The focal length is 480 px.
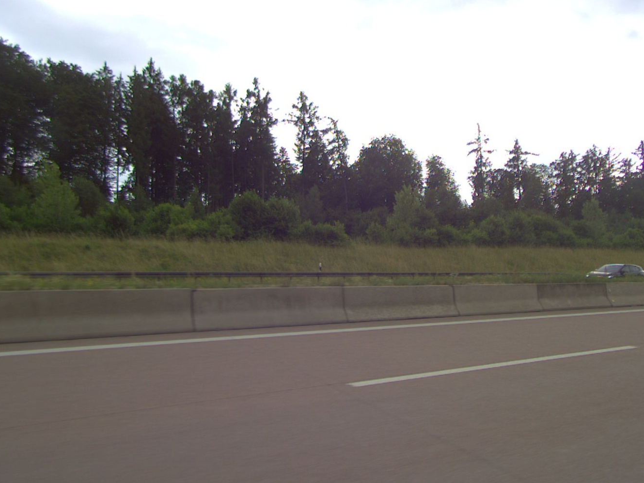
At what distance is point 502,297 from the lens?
13779 millimetres

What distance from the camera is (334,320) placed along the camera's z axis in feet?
34.4

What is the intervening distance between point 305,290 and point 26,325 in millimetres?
5270

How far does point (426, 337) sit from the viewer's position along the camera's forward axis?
8583 mm

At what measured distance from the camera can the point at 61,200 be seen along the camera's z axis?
34.2 metres

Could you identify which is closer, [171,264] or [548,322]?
[548,322]

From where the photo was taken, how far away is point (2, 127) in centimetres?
7185

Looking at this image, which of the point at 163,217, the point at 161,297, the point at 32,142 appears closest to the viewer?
the point at 161,297

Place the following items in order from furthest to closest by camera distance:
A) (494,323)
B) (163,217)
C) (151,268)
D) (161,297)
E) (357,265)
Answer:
(163,217) > (357,265) > (151,268) > (494,323) > (161,297)

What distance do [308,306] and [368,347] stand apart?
3.24 meters

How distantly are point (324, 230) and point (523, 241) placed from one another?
28111mm

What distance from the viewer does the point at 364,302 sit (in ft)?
37.4

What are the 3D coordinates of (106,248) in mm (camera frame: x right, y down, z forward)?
(-14018, 480, 31461)

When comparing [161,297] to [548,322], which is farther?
[548,322]

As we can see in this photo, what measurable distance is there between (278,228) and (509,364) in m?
36.4

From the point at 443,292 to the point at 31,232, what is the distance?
2943cm

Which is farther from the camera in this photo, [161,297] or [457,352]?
[161,297]

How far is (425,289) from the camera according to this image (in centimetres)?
1241

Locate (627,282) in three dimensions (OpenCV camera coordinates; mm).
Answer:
(11126, 1449, 17067)

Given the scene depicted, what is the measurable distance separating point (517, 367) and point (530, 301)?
8622mm

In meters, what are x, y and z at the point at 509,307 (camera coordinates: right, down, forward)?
(5.46, 1.84, 13.69)

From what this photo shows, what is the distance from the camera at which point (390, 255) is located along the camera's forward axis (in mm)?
41818

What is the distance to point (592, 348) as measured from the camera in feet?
25.6
